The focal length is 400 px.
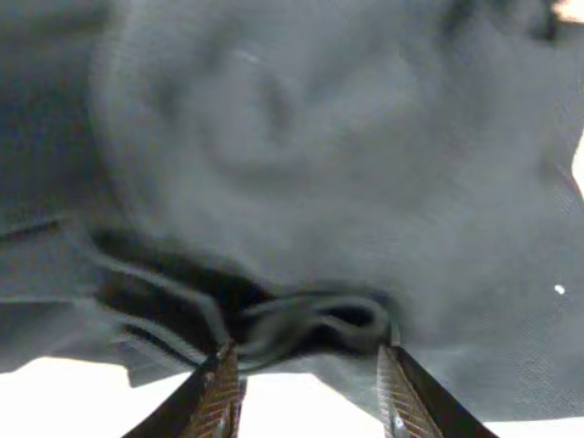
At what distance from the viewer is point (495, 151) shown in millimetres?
112

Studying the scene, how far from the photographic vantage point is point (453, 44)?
0.103 m

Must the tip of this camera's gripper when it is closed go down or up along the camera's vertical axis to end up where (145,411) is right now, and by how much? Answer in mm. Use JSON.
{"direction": "down", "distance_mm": 63}

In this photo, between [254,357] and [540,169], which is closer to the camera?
[540,169]

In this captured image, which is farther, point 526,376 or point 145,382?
point 145,382

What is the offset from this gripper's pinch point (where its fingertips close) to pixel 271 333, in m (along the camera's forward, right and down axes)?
(0.041, -0.013, 0.005)

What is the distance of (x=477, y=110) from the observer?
108 millimetres

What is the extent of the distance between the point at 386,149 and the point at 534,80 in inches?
1.78

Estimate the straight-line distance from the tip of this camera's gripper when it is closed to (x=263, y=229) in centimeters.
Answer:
4.7

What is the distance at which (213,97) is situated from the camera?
114 mm

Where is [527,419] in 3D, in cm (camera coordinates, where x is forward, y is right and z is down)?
(14.9, 9.3, 7.9)

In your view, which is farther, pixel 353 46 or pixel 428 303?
pixel 428 303

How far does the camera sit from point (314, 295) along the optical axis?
0.437 feet

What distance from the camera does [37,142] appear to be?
0.130m

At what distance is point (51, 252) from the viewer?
0.141 metres

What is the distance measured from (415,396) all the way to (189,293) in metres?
0.092

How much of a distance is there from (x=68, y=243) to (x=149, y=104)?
0.059 meters

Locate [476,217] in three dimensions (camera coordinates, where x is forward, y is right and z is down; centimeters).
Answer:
(12.0, 5.8, -0.1)

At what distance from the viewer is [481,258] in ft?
0.412

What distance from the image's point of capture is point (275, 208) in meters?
0.123

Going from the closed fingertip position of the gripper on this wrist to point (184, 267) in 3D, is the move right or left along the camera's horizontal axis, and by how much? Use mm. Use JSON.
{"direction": "left", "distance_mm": 43}

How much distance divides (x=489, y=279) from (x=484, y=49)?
7.3cm

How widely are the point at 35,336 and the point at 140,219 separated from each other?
83 millimetres

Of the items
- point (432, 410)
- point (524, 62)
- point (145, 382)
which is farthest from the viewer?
point (145, 382)

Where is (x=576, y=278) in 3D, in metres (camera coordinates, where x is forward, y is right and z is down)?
(0.126, 0.096, 0.020)

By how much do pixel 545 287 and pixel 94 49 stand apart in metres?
0.161

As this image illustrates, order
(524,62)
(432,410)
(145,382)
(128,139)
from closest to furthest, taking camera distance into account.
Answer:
(432,410) < (524,62) < (128,139) < (145,382)
